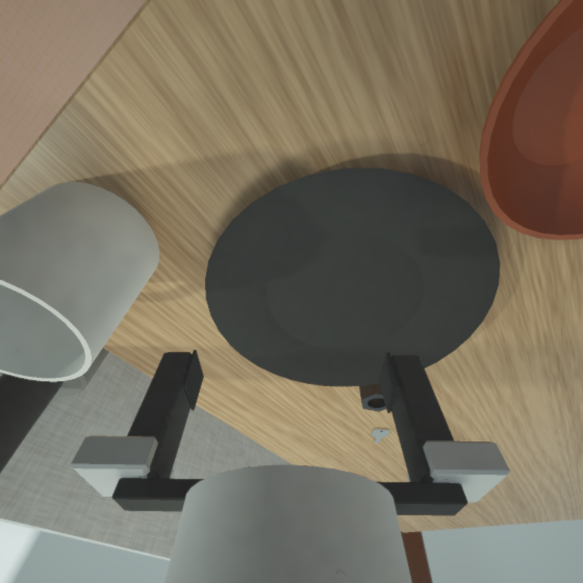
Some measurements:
[request] Not the pixel distance, the real one: how far is the key located at (379, 433) from the spot at pixel (92, 422)? Roughly is fine.
[reply] 19 in
[request] Give me the range from the camera to the nut located at (372, 394). Roughly is fine.
[reply] 12 in
[request] How far does the mug located at (70, 275) lie from the point of view of this shot? Roughly is fine.
[reply] 6 in
